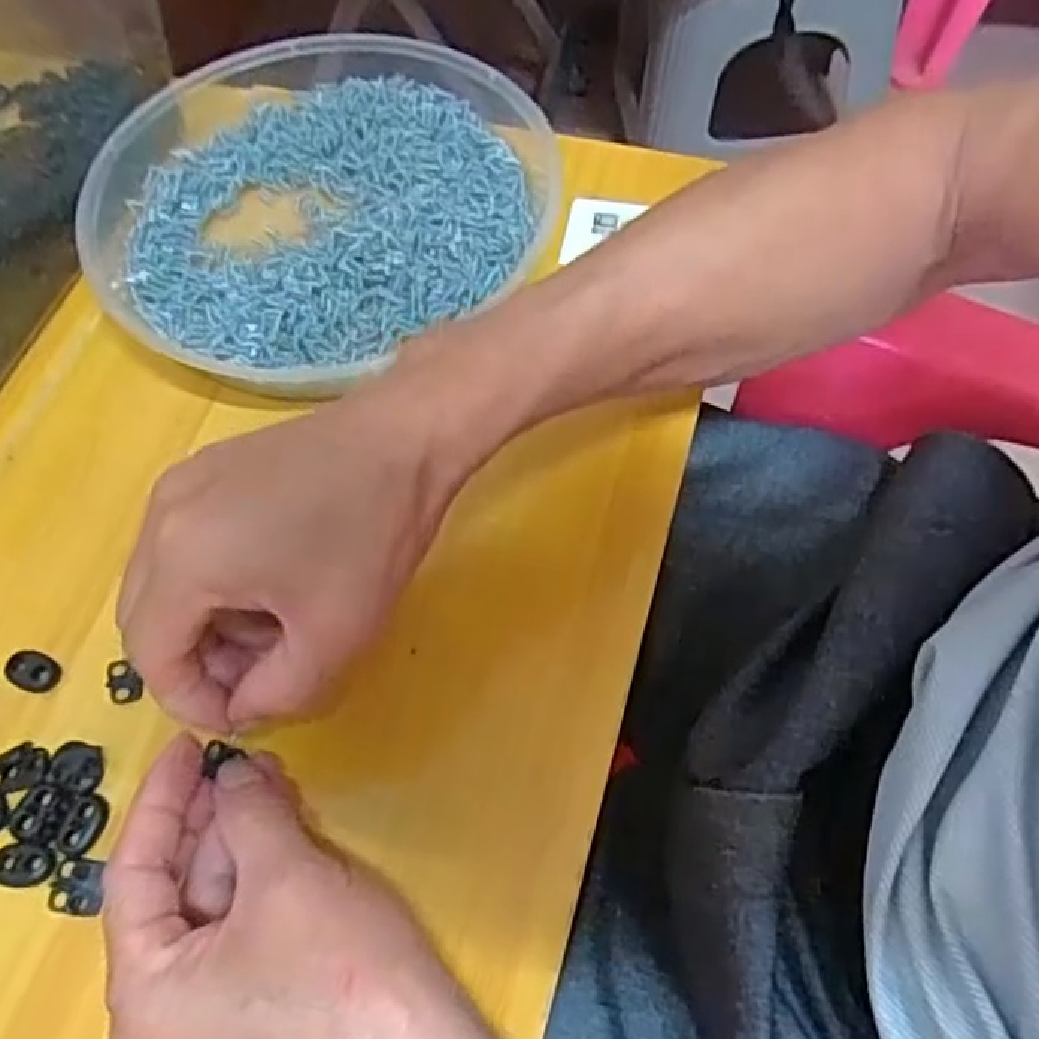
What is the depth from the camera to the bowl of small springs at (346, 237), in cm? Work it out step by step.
Edge pixels: (75, 210), (559, 207)
Real span parallel to the image plane ≈ 24.1 cm
Span in the image = √((559 - 75)² + (210 - 207)²) = 484 px
Focal length ≈ 930 px
Depth = focal length · real span / span in the image = 930 · 24.1 / 484 = 46.3 cm
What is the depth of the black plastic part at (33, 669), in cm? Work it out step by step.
Edge pixels: (3, 672), (62, 672)
Real span parallel to the image plane ≈ 2.3 cm
Span in the image = 62 - 3 = 59 px
Depth = focal length · real span / span in the image = 930 · 2.3 / 59 = 36.3 cm
